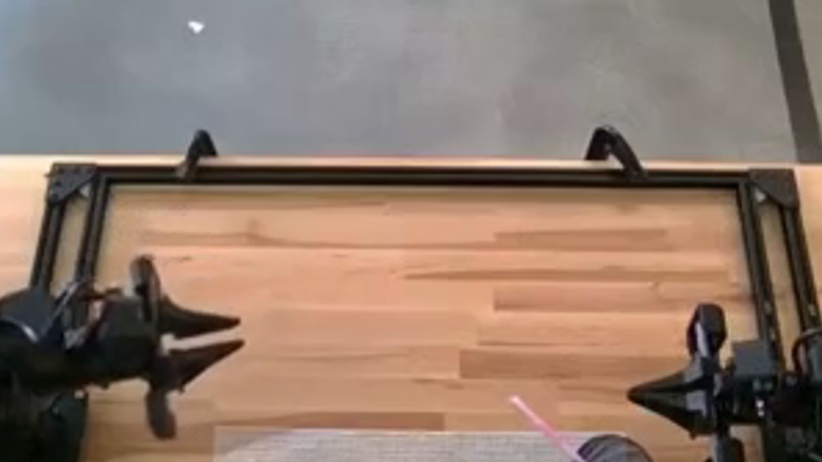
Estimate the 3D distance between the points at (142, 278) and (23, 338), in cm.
14.1
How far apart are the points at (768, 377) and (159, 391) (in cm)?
56.3
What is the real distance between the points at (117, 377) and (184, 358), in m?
0.068
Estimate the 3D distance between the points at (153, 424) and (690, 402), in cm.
51.6
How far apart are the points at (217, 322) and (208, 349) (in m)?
0.032
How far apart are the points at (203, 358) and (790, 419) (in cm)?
57.8
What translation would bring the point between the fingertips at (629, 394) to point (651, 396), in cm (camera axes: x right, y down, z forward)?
1.9, 0.2, -1.2
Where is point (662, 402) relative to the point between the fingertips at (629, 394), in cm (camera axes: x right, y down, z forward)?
2.9, 0.7, -1.5
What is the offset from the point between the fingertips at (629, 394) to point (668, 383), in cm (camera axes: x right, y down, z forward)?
3.7, -1.2, -0.8
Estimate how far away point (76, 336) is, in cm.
84.9
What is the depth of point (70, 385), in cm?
85.1
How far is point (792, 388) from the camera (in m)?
0.856
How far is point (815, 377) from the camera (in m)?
0.816
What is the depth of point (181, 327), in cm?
89.2
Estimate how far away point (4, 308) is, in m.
0.777
